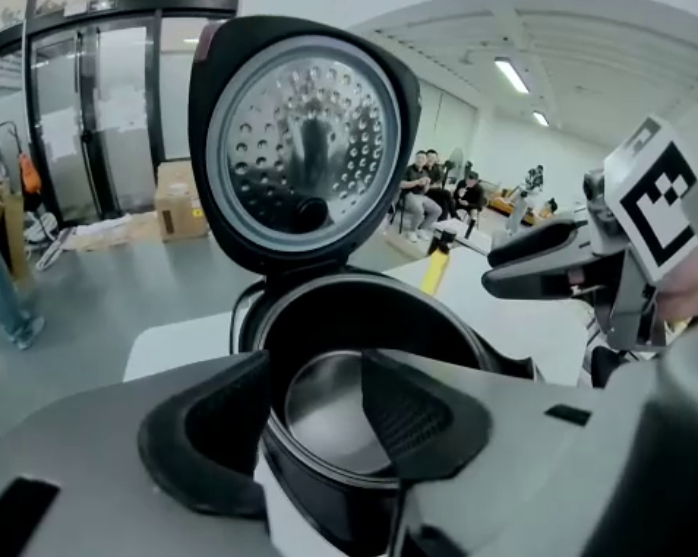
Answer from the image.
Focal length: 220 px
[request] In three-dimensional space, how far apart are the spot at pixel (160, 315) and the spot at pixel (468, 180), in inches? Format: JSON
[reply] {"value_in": 167}
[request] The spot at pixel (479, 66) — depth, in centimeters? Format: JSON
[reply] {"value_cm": 243}
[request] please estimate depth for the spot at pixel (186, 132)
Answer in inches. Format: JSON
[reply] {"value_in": 72}
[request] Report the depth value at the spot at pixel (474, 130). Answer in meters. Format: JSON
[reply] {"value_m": 4.65}
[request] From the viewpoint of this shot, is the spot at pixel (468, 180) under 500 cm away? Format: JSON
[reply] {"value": true}
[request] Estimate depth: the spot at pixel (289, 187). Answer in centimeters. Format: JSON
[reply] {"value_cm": 21}
